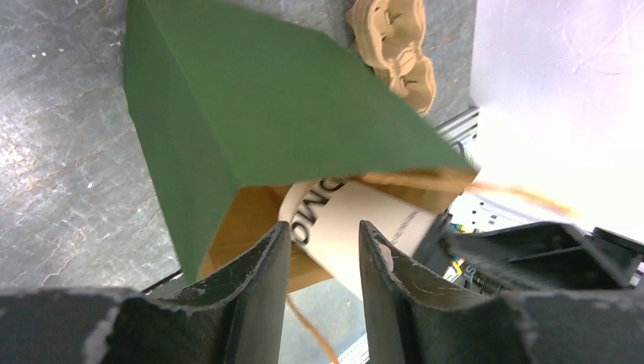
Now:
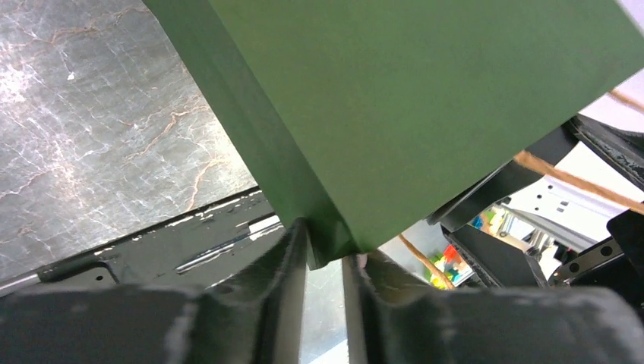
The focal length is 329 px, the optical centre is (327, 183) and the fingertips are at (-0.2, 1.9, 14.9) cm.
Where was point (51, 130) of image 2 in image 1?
[78, 225]
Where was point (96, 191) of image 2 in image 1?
[114, 262]
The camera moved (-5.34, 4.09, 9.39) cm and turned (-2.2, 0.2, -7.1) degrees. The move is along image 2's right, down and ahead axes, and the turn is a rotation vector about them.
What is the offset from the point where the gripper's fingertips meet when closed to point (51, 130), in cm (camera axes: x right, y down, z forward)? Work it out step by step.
In image 1: (78, 225)
Lens distortion: small
Corrected for the turn = (78, 225) rotated by (2.2, -0.2, 7.1) degrees = (74, 181)
Parallax in y = 181 - 130 = 51 px
Pixels from centre = 181 - 183 = -2 px
Depth = (focal length × move down - pixels from centre × move ahead) / parallax = (329 × 4.09 - (-2) × 9.39) / 51 = (1345.61 - (-18.78)) / 51 = 1364.39 / 51 = 26.8 cm
Right of the camera ≈ -22.8 cm
Down from the camera ≈ -4.3 cm
Offset = (right, down, depth) - fingertips = (-22.8, -4.3, 26.8) - (-0.2, 1.9, 14.9) = (-22.6, -6.2, 11.9) cm
Would the fingertips close on that exact spot? no
